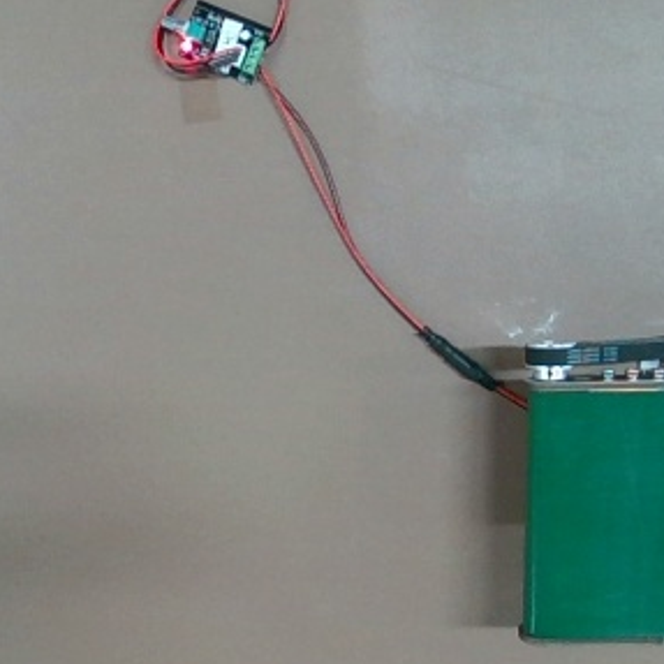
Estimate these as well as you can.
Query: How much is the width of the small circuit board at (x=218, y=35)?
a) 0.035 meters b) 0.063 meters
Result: a
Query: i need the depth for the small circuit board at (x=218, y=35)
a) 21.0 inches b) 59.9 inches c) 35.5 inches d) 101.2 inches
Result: a
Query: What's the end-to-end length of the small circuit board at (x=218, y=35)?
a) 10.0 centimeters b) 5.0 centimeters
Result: b
